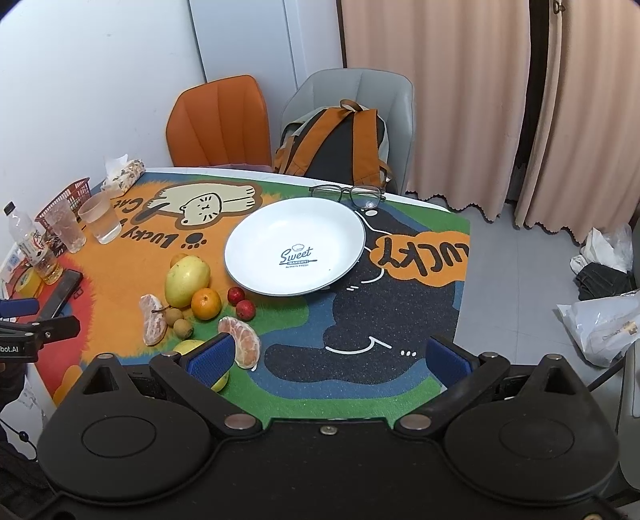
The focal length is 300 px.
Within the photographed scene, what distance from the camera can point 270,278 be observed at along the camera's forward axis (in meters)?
0.42

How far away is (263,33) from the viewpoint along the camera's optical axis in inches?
35.49

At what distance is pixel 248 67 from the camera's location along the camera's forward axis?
103.7 cm

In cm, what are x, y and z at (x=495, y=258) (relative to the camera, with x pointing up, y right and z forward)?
(2.8, 87.1, 138.9)

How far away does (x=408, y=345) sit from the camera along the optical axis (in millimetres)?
333

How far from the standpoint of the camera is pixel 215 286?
42.8 centimetres

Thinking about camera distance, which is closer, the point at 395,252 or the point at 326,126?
the point at 395,252

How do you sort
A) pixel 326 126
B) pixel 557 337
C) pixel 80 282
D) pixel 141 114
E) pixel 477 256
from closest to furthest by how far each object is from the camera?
pixel 80 282
pixel 326 126
pixel 141 114
pixel 557 337
pixel 477 256

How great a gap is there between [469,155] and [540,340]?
98.5cm

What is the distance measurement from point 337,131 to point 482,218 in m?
1.21

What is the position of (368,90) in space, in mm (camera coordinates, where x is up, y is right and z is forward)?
(538, 123, 807)

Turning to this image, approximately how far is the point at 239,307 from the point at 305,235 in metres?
0.16

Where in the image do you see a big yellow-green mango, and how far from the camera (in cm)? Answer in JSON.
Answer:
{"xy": [187, 281], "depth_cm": 37.5}

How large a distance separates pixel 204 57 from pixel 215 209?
1.02m

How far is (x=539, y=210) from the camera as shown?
1.38 meters

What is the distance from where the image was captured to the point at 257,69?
1.03m

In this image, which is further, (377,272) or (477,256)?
(477,256)

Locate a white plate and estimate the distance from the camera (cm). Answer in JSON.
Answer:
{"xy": [340, 224], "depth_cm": 45.9}

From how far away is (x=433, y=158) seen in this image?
1535 mm
